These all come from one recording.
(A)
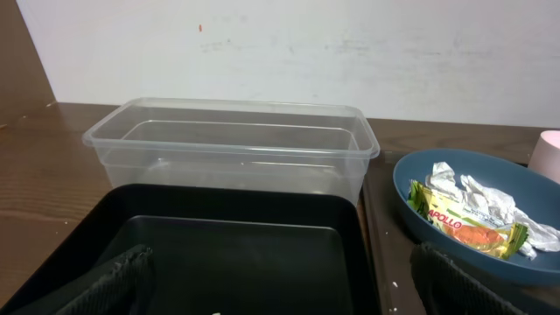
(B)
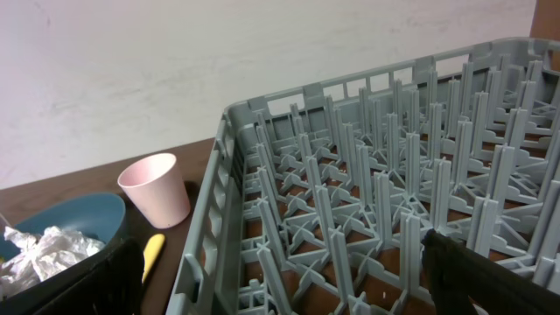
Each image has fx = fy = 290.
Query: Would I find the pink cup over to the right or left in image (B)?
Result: Left.
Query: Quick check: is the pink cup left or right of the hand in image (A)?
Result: Right.
